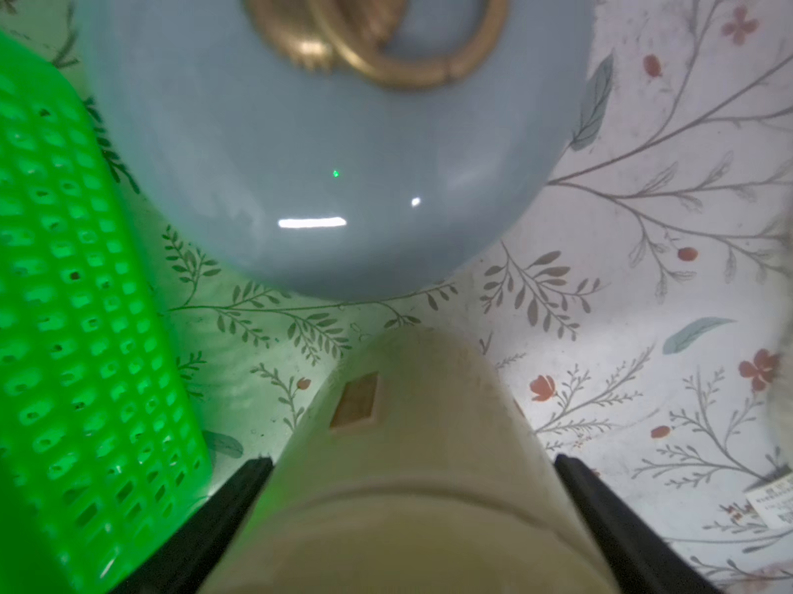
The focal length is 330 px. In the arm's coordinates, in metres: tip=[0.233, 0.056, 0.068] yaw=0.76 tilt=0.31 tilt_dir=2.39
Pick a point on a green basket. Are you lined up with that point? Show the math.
Green basket: at (60, 362)
Where the gripper would land: (416, 387)
Offset right in the picture ~ -0.100 m
Offset up in the picture ~ 0.031 m
Picture right, in the arm's axes = (cos(yaw), sin(yaw)) = (cos(0.76), sin(0.76)) = (0.725, 0.689)
Picture up, in the arm's axes = (-sin(yaw), cos(yaw)) = (-0.689, 0.725)
Move = offset right * picture right + offset up * picture up = -0.100 * (0.725, 0.689) + 0.031 * (-0.689, 0.725) = (-0.094, -0.046) m
Goal = tip + move = (0.233, 0.056) + (-0.094, -0.046) = (0.139, 0.010) m
Length of the move = sqrt((-0.094)**2 + (-0.046)**2) = 0.105 m
Lined up (within 0.02 m)? 0.105 >= 0.02, so no
